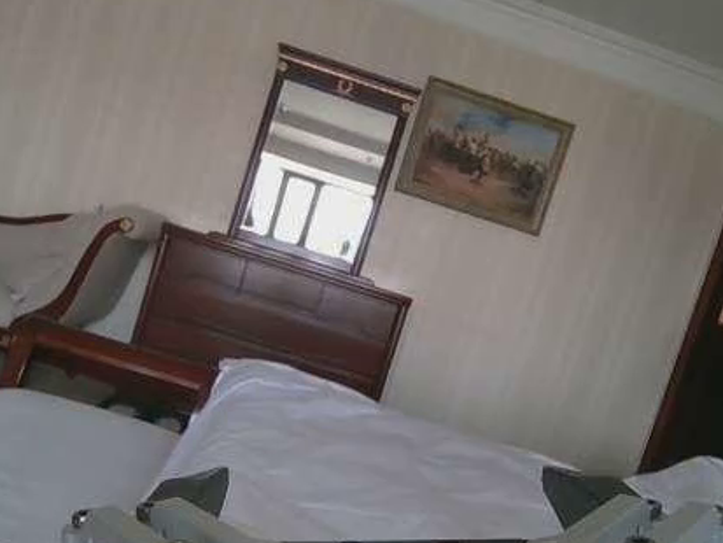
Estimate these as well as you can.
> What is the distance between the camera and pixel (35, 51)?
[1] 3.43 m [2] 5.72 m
[1] 3.43 m
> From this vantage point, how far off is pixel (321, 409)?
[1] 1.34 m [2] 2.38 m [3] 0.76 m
[1] 1.34 m
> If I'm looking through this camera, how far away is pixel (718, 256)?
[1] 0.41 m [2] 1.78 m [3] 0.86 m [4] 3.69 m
[4] 3.69 m
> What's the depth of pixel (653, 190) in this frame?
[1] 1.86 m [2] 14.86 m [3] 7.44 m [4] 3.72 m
[4] 3.72 m
